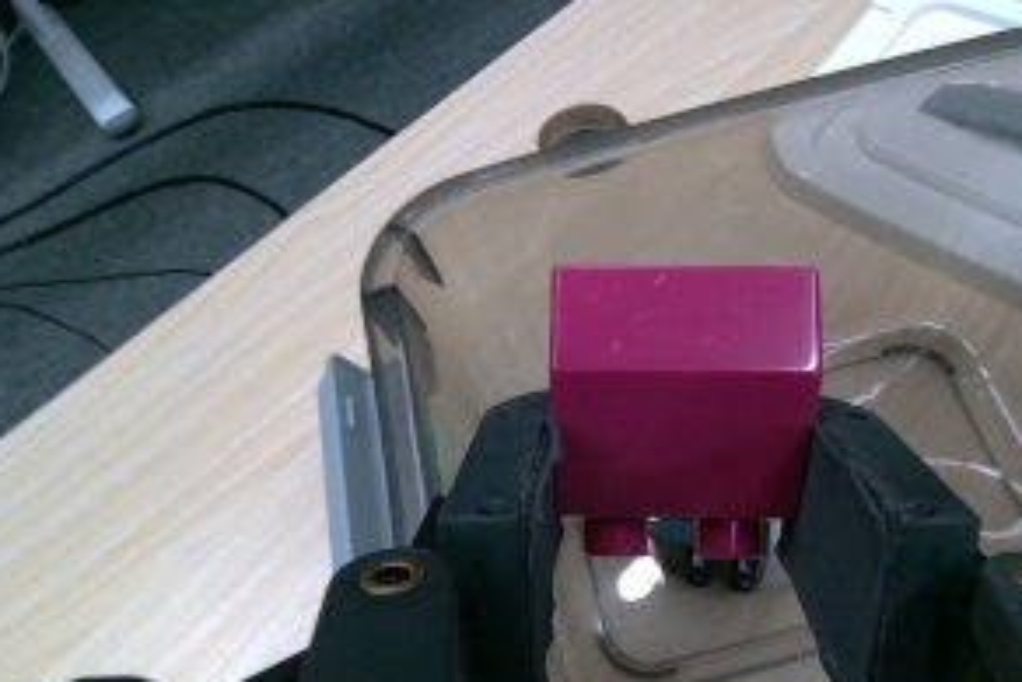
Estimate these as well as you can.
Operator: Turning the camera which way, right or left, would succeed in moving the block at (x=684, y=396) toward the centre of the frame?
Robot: Right.
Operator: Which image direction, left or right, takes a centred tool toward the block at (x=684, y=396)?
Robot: Right.
